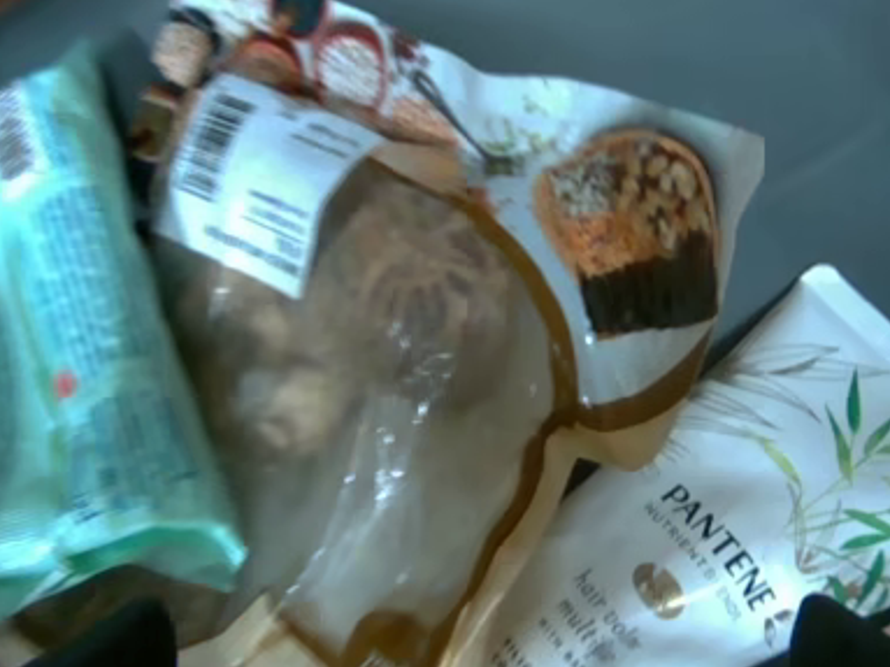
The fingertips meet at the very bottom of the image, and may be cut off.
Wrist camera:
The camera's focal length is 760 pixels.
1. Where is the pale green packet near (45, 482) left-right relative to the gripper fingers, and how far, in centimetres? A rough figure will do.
8 cm left
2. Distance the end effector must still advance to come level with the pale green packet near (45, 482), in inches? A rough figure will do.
2 in
